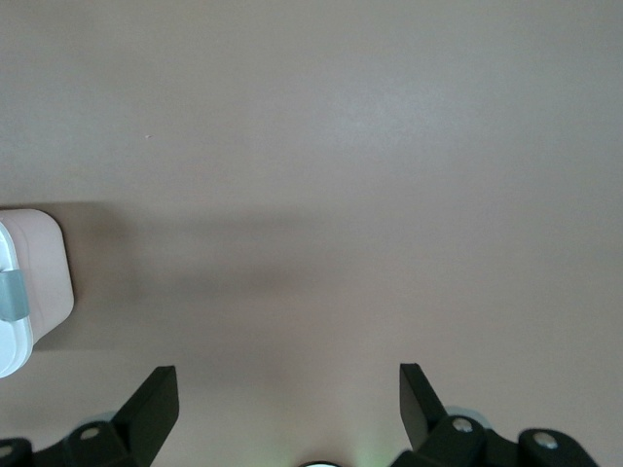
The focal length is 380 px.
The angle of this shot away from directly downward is 12 degrees.
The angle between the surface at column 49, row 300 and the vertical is 12 degrees.
